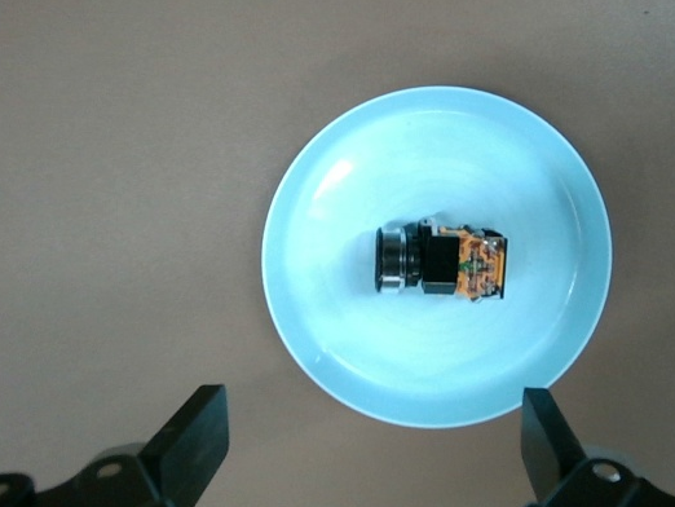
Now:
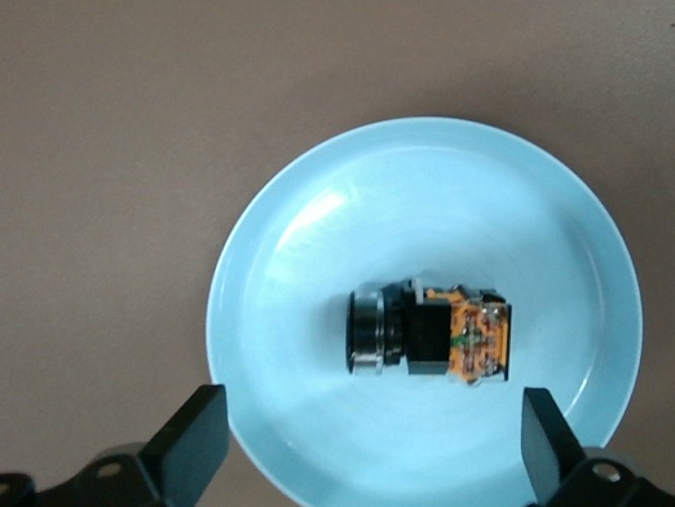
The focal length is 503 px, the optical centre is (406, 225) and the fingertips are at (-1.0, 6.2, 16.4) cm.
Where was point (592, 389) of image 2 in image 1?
[571, 311]
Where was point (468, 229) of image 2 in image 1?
[474, 179]
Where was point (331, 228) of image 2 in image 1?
[361, 177]
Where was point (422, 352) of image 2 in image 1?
[436, 275]
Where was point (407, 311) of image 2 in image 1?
[425, 242]
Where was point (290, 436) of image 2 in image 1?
[329, 345]
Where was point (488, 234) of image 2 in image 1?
[489, 183]
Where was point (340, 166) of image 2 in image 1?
[368, 126]
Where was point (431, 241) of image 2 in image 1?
[443, 188]
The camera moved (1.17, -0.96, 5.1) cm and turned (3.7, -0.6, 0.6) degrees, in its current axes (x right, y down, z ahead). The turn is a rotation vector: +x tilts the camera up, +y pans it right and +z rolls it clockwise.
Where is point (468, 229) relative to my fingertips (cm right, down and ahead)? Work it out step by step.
Match in image 1: (474, 179)
Lens distortion: small
Without the rotation = (474, 179) rotated by (-3.7, 0.6, -0.6) degrees = (479, 211)
Shift in y = 211 − 229 = -18 px
Pixels from centre = 211 − 225 = -14 px
Depth = (focal length × move down − pixels from centre × move ahead) / shift = (503 × (-0.96) − (-14) × 5.1) / (-18) = (-482.88 − (-71.4)) / (-18) = -411.48 / (-18) = 22.9 cm
Right of the camera = (x − centre x) × depth / focal length = (468 − 406) × 22.9 / 503 = 2.8 cm
Down from the camera = (y − centre y) × depth / focal length = (229 − 225) × 22.9 / 503 = 0.2 cm
Offset = (right, down, depth) − fingertips = (2.8, 0.2, 22.9) − (-1.0, 6.2, 16.4) = (3.8, -6.0, 6.5) cm
Would closing now pinch that exact spot? no
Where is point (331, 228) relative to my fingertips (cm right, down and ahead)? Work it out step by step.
Match in image 1: (361, 177)
Lens distortion: small
Without the rotation = (361, 177) rotated by (-3.7, 0.6, -0.6) degrees = (366, 210)
Shift in x = 366 − 331 = 35 px
Pixels from centre = 366 − 406 = -40 px
Depth = (focal length × move right − pixels from centre × move ahead) / shift = (503 × 1.17 − (-40) × 5.1) / 35 = (588.51 − (-204)) / 35 = 792.51 / 35 = 22.6 cm
Right of the camera = (x − centre x) × depth / focal length = (331 − 406) × 22.6 / 503 = -3.4 cm
Down from the camera = (y − centre y) × depth / focal length = (228 − 225) × 22.6 / 503 = 0.1 cm
Offset = (right, down, depth) − fingertips = (-3.4, 0.1, 22.6) − (-1.0, 6.2, 16.4) = (-2.4, -6.1, 6.2) cm
Would closing now pinch that exact spot? no
